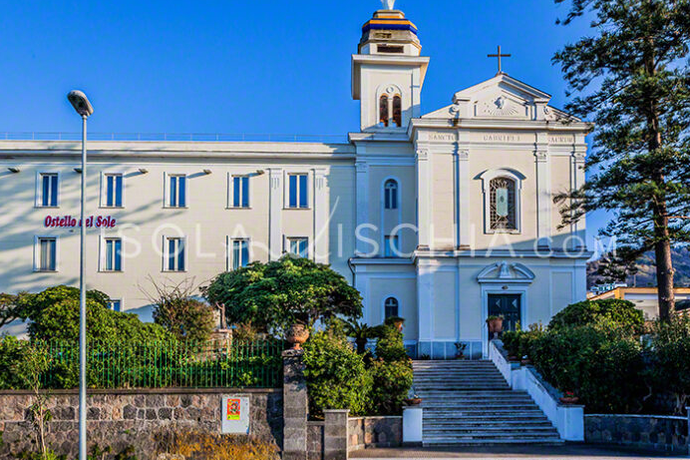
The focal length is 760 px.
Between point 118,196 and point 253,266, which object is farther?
point 118,196

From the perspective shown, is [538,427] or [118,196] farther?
[118,196]

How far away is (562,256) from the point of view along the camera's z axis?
1181 inches

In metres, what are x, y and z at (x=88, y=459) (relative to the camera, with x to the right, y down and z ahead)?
(-5.10, 4.56, 15.21)

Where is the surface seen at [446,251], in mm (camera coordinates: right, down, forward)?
(3978, 862, 29814)

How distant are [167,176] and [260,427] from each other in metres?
19.2

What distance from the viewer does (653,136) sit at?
21.8 meters

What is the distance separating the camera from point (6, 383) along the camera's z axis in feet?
51.7

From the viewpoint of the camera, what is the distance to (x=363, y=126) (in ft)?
110

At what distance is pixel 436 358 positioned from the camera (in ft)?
96.2

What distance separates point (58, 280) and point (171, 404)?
18.2m

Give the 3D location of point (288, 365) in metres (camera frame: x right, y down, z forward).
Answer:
(-1.14, 2.75, 15.45)

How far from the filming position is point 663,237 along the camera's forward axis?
20947mm

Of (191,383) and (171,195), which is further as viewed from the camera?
(171,195)

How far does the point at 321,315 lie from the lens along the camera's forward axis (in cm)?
2687

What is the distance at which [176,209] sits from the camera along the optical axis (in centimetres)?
3237

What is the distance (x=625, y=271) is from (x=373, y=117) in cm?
1325

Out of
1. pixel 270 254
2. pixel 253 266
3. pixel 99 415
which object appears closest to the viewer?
pixel 99 415

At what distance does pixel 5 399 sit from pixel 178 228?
17064 mm

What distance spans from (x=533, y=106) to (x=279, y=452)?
2049cm

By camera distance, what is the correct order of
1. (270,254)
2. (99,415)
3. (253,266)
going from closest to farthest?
1. (99,415)
2. (253,266)
3. (270,254)

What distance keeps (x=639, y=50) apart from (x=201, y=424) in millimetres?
15644

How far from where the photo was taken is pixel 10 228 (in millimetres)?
31820
